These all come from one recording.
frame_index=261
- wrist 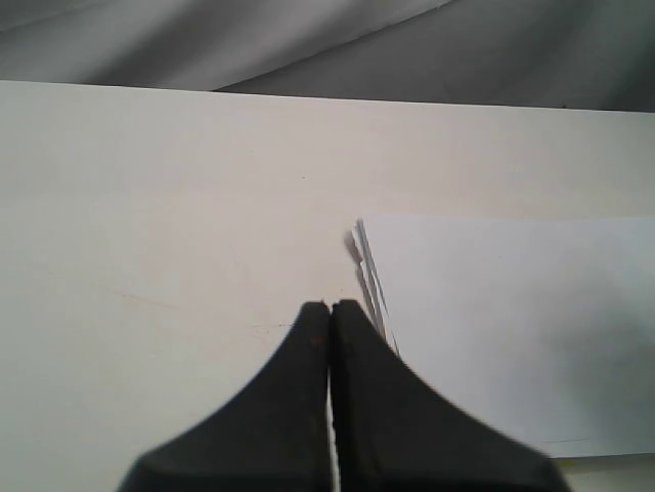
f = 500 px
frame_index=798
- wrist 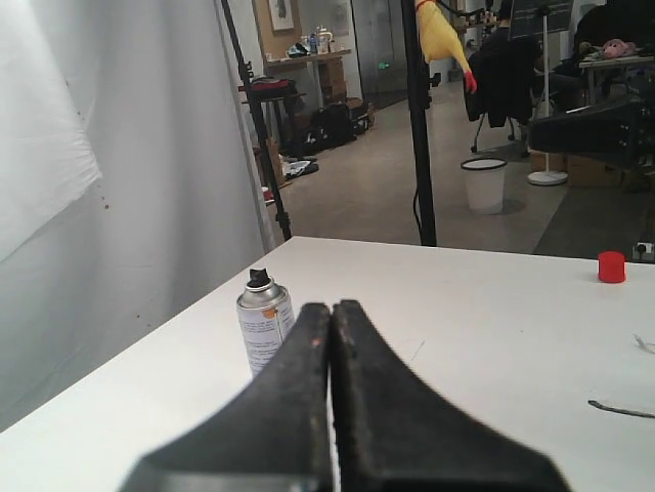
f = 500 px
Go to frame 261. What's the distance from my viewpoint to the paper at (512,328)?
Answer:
Roughly 36.0 cm.
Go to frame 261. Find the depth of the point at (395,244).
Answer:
The camera is 42.0 cm from the point at (395,244).
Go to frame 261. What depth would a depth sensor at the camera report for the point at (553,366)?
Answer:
It's about 33.6 cm away.
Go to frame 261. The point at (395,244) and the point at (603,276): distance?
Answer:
I'd say 17.4 cm.
